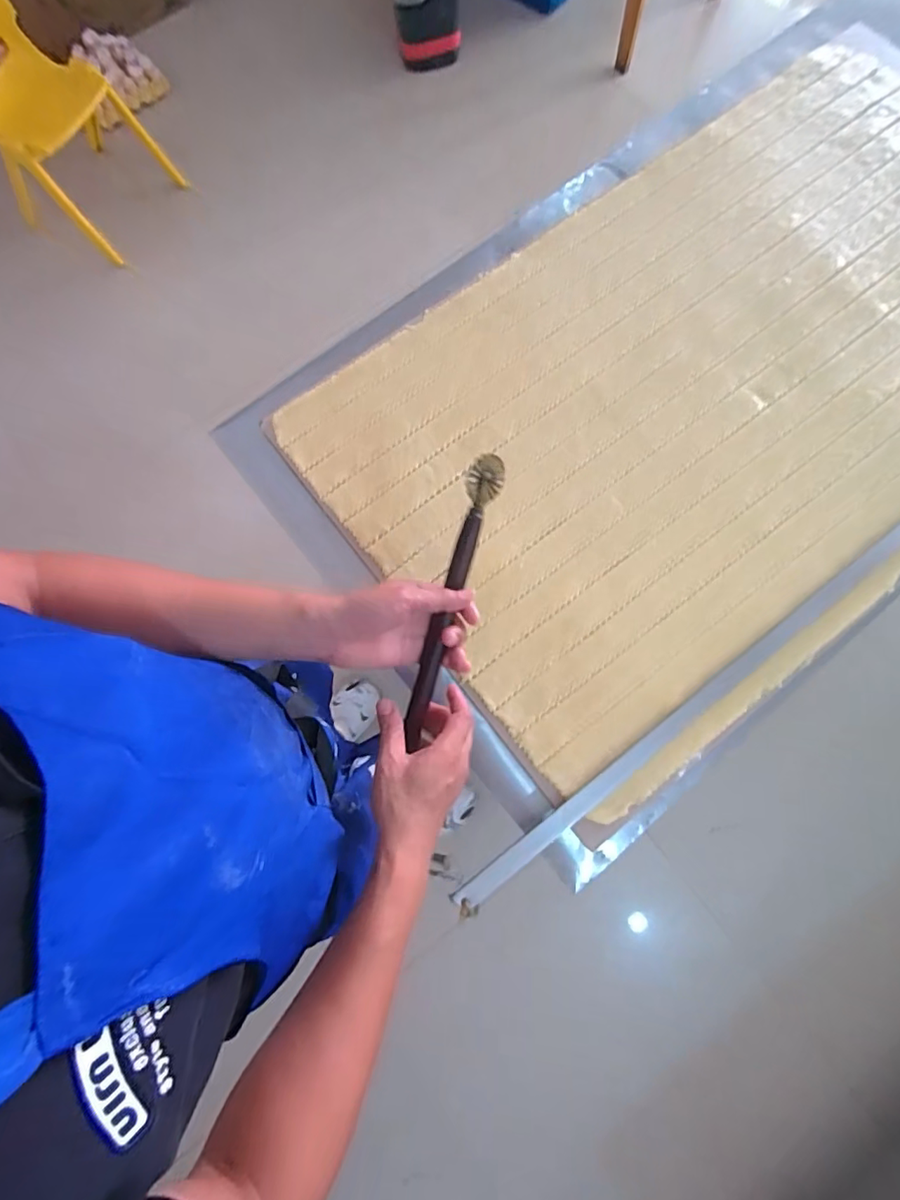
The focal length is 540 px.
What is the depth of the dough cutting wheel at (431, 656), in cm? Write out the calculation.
Opposite edges: (496, 455), (405, 746)
Physical size ~ 30.0 cm
Size in pixels = sqrt((496 - 405)**2 + (746 - 455)**2) = 305 px
Depth = focal length * physical size / size in pixels = 540 * 30.0 / 305 = 53.1 cm
